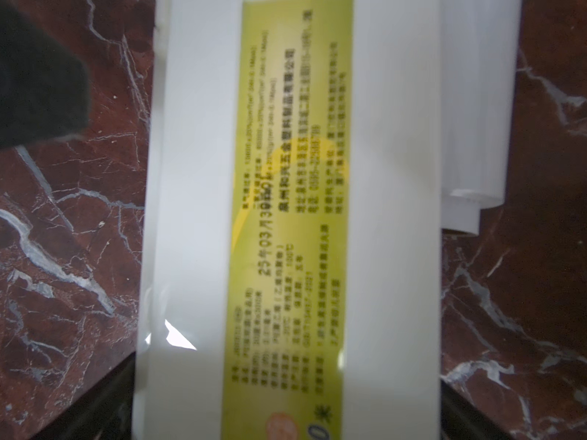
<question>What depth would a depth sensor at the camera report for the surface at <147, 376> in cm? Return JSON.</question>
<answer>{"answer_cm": 6.4}</answer>
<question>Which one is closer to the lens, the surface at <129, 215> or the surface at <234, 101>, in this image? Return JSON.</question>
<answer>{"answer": "surface at <234, 101>"}</answer>
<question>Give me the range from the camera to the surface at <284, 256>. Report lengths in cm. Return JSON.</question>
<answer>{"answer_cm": 6.4}</answer>
